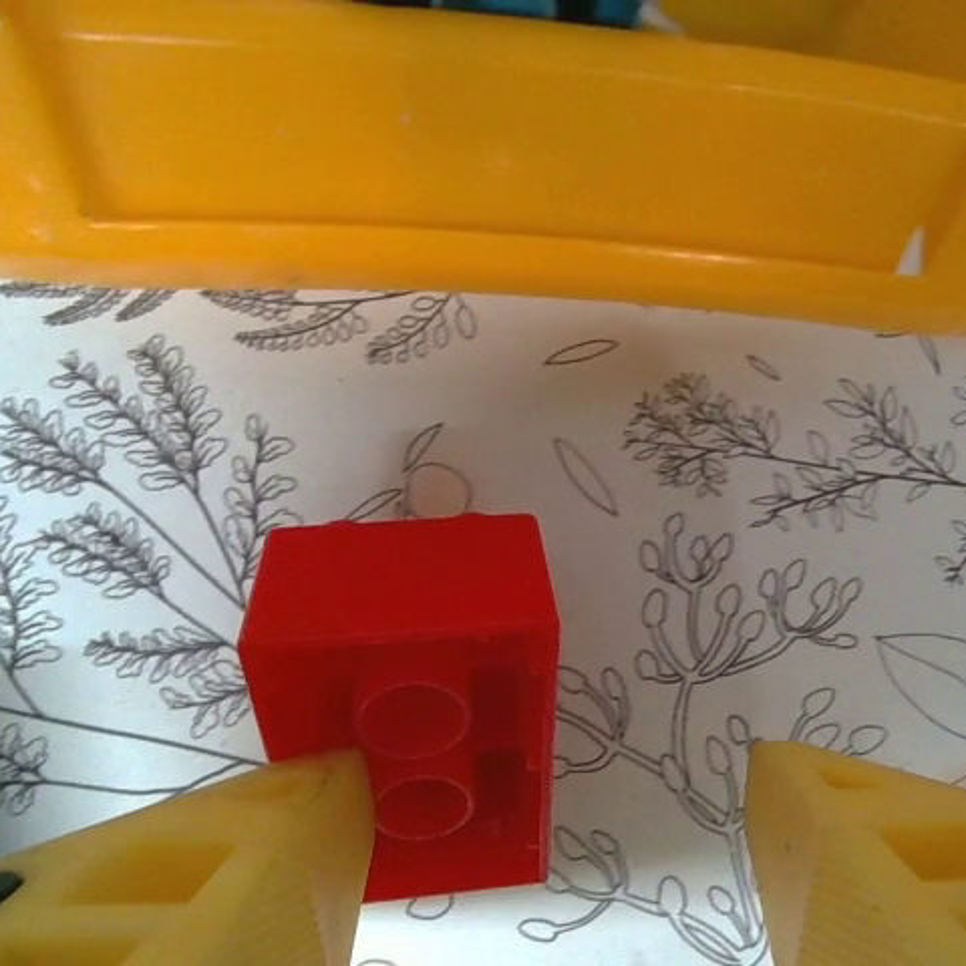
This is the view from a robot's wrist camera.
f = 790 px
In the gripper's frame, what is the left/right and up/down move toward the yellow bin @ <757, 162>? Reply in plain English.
1 inch right and 3 inches up to line up with the yellow bin @ <757, 162>.
